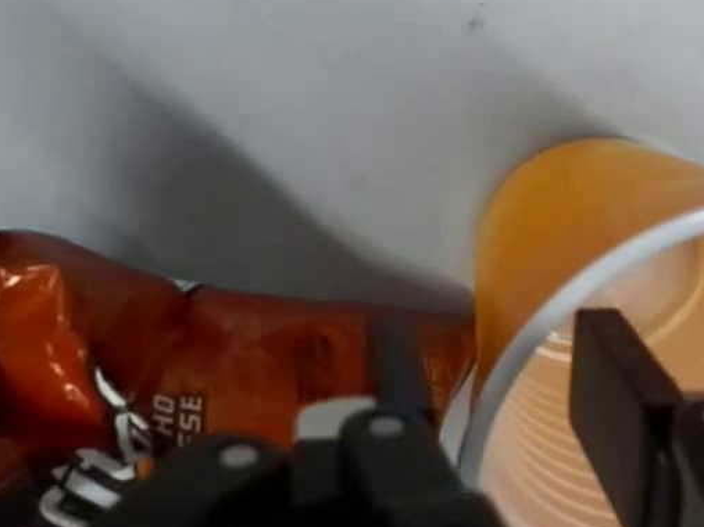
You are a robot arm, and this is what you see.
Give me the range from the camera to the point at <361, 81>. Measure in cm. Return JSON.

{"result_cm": 25}

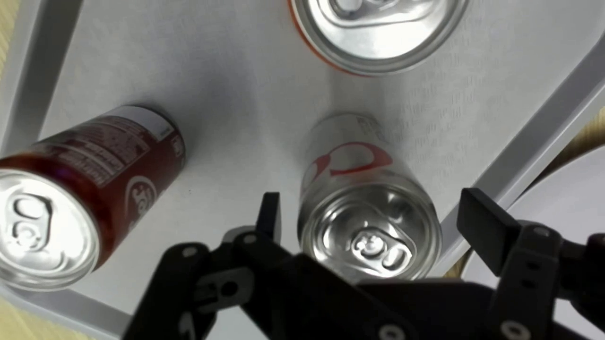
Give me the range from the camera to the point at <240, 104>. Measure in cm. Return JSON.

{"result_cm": 22}

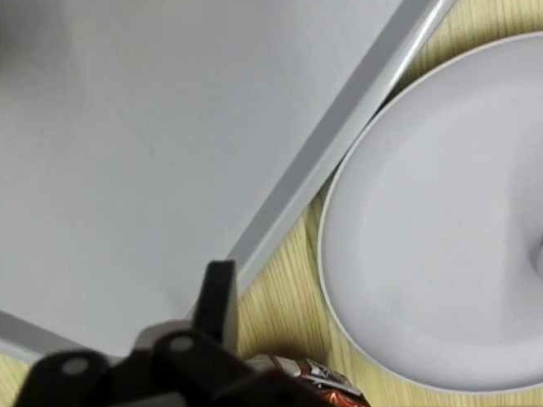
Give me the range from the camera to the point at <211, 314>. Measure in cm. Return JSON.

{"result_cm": 13}

